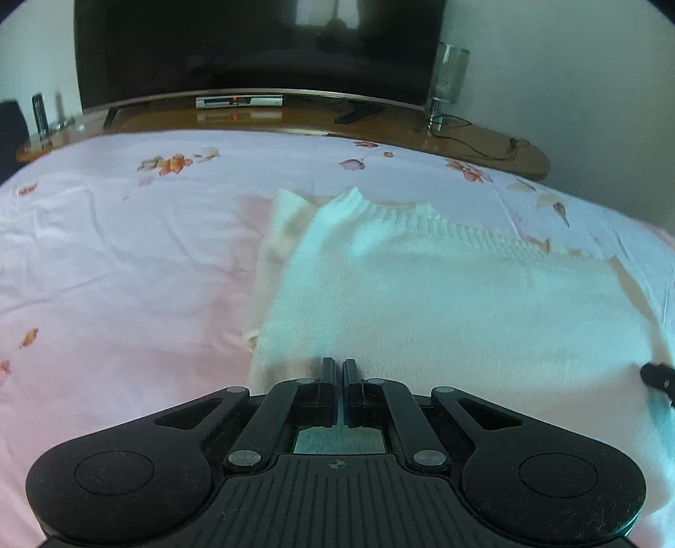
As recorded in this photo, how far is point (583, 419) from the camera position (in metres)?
0.15

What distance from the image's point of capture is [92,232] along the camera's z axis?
22.5cm

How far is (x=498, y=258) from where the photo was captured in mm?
246

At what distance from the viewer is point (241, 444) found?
65 mm

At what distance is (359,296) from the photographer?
19.0 centimetres

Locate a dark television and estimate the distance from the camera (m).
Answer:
(253, 47), 0.647 m

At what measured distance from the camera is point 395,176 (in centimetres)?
34.9

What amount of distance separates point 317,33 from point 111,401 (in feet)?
2.89

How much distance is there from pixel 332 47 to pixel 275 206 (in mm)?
695

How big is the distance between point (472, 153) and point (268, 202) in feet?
2.18

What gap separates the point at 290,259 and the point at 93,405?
15.3 centimetres

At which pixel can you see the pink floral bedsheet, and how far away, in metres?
(127,261), 0.206 metres

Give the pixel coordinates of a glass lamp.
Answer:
(447,84)

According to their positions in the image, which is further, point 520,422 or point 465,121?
point 465,121

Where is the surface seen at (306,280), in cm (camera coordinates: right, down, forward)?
(-1.8, -0.6, 19.0)

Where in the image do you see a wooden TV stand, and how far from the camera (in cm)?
(295, 122), 73.6 cm

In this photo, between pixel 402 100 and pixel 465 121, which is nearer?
pixel 402 100

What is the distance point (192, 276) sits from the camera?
8.06 inches

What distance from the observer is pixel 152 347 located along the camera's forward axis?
161 millimetres

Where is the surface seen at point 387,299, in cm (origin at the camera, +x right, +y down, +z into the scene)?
(3.1, 0.5, 19.3)

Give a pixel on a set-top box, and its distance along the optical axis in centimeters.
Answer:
(238,102), 77.5 centimeters

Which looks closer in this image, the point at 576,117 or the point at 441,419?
the point at 441,419

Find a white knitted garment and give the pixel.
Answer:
[443, 295]
